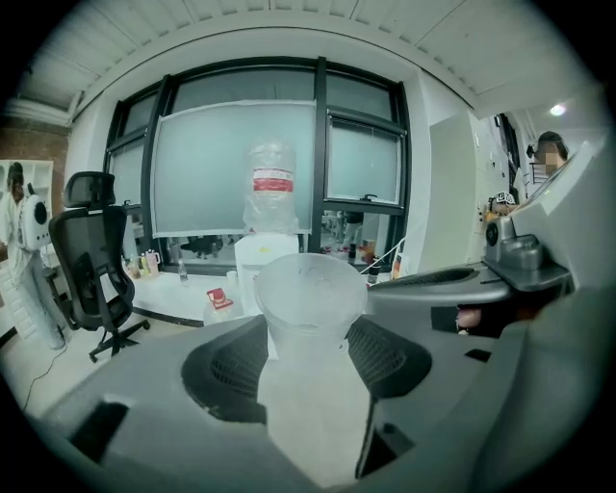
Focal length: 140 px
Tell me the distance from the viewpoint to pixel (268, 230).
about 0.694 m
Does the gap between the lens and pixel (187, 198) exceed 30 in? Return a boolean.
true
